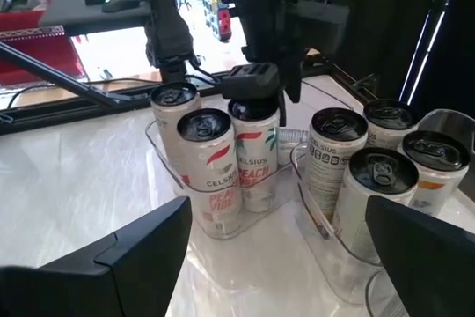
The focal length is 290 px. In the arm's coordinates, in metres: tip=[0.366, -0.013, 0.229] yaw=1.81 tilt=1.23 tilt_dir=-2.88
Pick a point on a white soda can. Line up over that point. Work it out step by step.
White soda can: pixel (207, 132)
Where the gripper would land: below the picture
Gap right in the picture ≈ -0.059 m
Gap up in the picture ≈ 0.152 m
Picture right, in the arm's axes = (cos(yaw), sin(yaw)) = (cos(1.81), sin(1.81)) = (-0.237, 0.972)
Picture up, in the arm's axes = (-sin(yaw), cos(yaw)) = (-0.972, -0.237)
Move = gap right × picture right + gap up × picture up = -0.059 × (-0.237, 0.972) + 0.152 × (-0.972, -0.237) = (-0.134, -0.093) m
Target = tip + move = (0.366, -0.013) + (-0.134, -0.093) = (0.232, -0.106) m
Distance to move = √((-0.134)² + (-0.093)²) = 0.163 m
Lined up before the move (within 0.02 m)? 0.163 ≥ 0.02, so no
